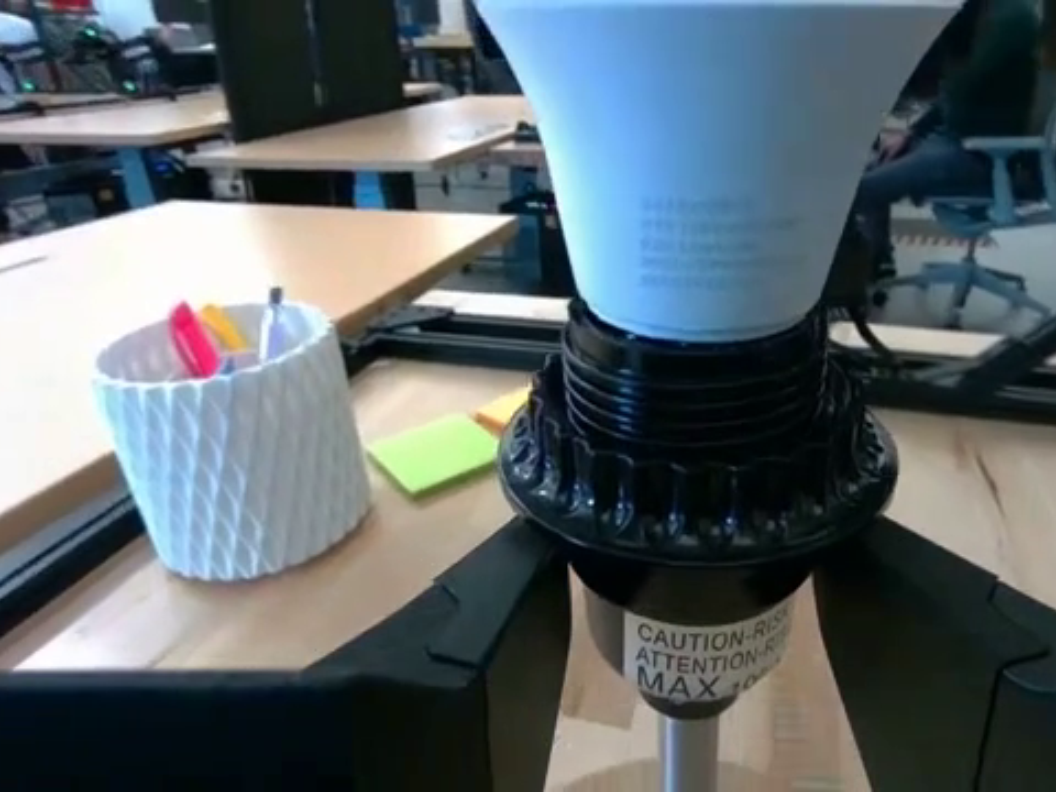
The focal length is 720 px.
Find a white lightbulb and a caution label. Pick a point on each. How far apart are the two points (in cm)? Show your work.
White lightbulb: pixel (713, 100), depth ≈ 6.2 cm
Caution label: pixel (689, 663), depth ≈ 9.6 cm
Gap in the image plane ≈ 6.2 cm
Depth gap = 9.6 − 6.2 = 3.4 cm
Total distance = √(gap in the image plane² + depth gap²) = √(6.2² + 3.4²) = 7.1 cm
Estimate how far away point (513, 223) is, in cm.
123.4
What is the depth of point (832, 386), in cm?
9.2
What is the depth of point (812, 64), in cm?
6.1
